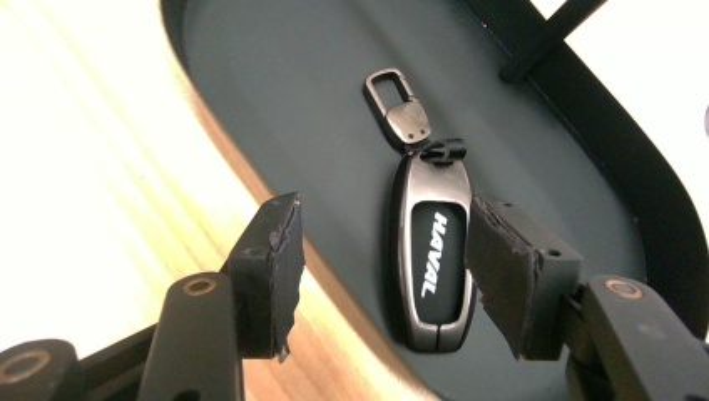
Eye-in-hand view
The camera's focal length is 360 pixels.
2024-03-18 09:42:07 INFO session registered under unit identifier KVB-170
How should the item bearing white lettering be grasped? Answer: Gently, by its long sides.
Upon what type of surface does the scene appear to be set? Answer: A light wooden surface.
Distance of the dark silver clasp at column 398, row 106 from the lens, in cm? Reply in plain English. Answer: Approximately 18 cm.
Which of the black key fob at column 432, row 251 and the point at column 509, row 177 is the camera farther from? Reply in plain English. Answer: The point at column 509, row 177 sits farther back.
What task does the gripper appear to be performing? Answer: The gripper appears to be either picking up a key fob from a dark tray or placing it there.
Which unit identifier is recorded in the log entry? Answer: KVB-170
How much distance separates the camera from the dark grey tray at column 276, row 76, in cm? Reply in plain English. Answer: Its depth is about 18 cm.
